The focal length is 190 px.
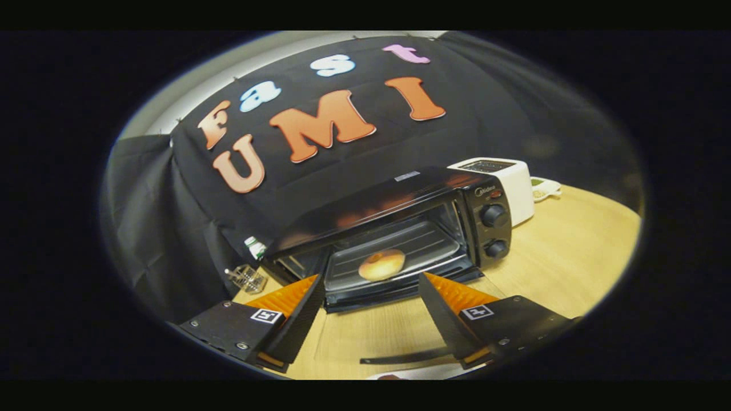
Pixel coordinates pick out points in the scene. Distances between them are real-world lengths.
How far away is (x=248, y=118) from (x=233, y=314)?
910 mm

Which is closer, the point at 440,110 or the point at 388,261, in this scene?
the point at 388,261

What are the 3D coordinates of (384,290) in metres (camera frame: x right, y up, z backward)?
(0.025, -0.148, -0.288)

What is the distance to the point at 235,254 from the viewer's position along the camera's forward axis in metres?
0.869

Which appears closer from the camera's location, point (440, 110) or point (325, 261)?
point (325, 261)

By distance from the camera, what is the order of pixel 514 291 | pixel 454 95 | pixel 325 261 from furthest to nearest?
pixel 454 95
pixel 325 261
pixel 514 291

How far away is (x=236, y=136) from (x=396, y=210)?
86.8 cm

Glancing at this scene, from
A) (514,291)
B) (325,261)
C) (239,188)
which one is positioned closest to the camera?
(514,291)

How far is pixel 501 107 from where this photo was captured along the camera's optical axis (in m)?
0.542

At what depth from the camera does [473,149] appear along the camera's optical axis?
63.8 cm

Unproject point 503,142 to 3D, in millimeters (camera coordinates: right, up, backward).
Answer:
(591, 359, -605)

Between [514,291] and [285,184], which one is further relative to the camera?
[285,184]

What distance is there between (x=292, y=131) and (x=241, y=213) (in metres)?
0.521

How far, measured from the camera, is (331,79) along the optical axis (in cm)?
55.2

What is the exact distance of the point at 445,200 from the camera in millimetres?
223

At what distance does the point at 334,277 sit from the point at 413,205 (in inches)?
8.46

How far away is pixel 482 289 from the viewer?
0.239m

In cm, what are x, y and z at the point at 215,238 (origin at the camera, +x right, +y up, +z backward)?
(-86.8, -16.2, -76.7)

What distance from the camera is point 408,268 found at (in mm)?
275

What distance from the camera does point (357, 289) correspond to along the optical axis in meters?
0.284

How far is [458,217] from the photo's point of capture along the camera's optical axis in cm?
23.2

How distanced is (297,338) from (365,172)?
0.673 metres

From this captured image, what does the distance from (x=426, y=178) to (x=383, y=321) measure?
0.297 m
